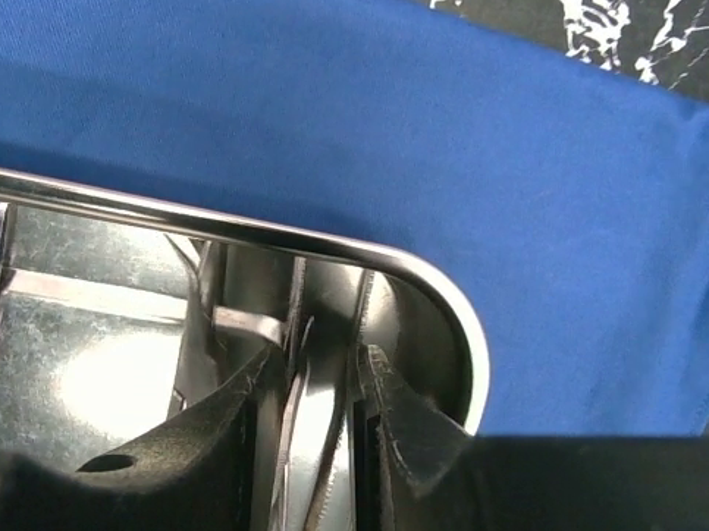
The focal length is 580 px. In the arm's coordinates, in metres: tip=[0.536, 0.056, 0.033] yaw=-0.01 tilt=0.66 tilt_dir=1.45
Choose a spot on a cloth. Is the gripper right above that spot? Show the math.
Cloth: pixel (620, 226)
Where the gripper would land: (312, 345)
Gap right in the picture ≈ 0.086 m
Gap up in the picture ≈ 0.032 m
Picture right, in the arm's axes = (cos(yaw), sin(yaw)) = (cos(-0.01), sin(-0.01)) = (1.000, -0.010)
Picture up, in the arm's axes = (-sin(yaw), cos(yaw)) = (0.010, 1.000)
Move = gap right × picture right + gap up × picture up = 0.086 × (1.000, -0.010) + 0.032 × (0.010, 1.000) = (0.086, 0.031) m
New position = tip + move = (0.536, 0.056) + (0.086, 0.031) = (0.622, 0.087) m
Length of the move = √(0.086² + 0.031²) = 0.091 m
Lined up (within 0.02 m)? 0.091 ≥ 0.02, so no
